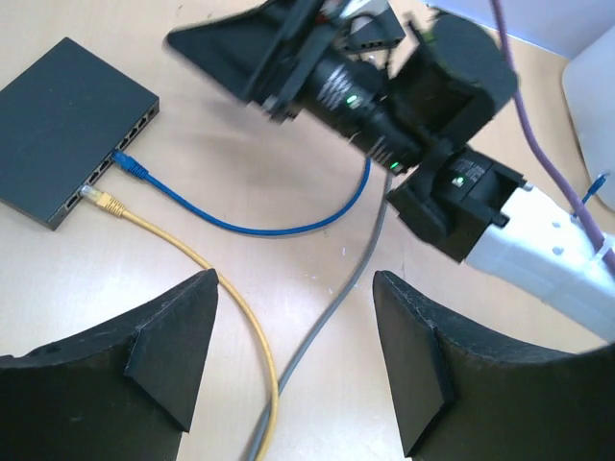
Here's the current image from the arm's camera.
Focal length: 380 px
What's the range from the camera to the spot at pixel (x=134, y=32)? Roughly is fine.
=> 406 mm
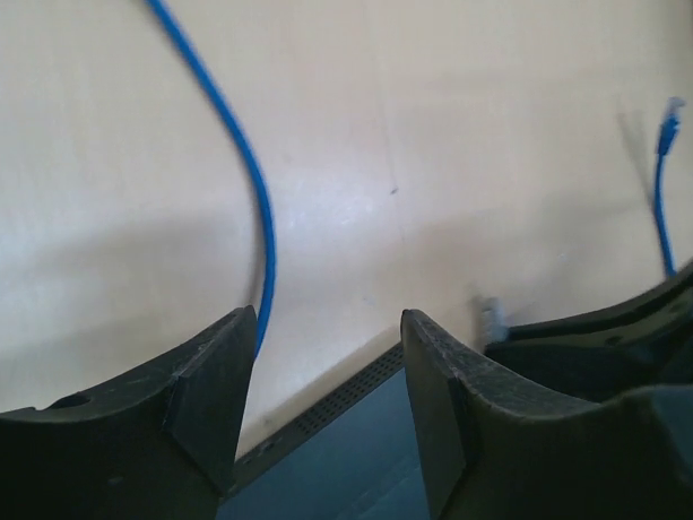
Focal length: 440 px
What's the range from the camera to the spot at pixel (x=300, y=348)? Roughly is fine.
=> 232 mm
